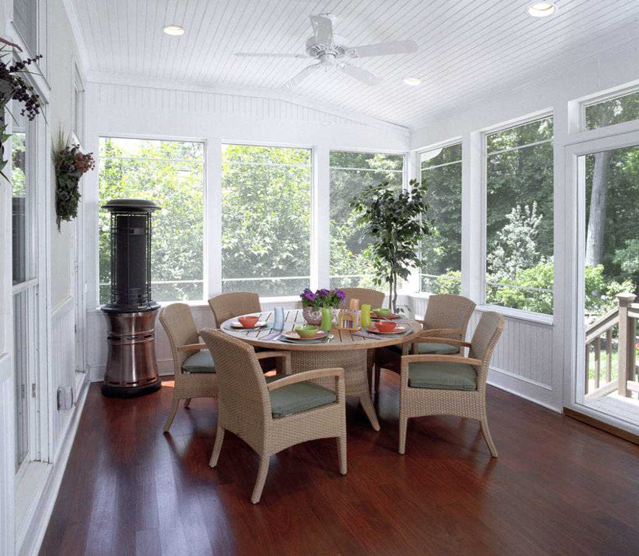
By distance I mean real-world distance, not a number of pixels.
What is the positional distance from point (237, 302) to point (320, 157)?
2.10m

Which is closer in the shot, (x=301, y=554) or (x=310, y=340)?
(x=301, y=554)

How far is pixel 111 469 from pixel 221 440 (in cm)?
69

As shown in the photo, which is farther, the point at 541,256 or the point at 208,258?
the point at 208,258

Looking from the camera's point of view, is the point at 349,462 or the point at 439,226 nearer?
the point at 349,462

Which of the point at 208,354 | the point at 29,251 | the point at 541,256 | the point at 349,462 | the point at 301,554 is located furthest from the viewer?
the point at 541,256

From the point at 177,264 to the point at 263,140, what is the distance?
1659 mm

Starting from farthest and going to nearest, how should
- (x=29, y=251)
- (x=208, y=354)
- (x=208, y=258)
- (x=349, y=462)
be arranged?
(x=208, y=258) > (x=208, y=354) > (x=349, y=462) > (x=29, y=251)

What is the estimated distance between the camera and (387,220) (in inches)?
209

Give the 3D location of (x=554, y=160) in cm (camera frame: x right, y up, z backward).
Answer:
(194, 98, -412)

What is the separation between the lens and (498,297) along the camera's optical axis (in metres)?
4.98

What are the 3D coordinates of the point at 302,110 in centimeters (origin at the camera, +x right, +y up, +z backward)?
(-19, 191, -570)

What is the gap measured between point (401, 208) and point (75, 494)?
3827 millimetres

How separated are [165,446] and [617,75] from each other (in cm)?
410

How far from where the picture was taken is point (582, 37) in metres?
3.56

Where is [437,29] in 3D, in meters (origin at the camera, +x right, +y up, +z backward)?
(0.88, 1.86, -3.71)

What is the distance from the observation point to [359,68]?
370cm

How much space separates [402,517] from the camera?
248 centimetres

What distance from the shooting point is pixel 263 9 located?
140 inches

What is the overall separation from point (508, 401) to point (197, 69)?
4.21m

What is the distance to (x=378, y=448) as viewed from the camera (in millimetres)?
3334

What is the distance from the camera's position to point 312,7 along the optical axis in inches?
138

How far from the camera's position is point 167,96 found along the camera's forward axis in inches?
203
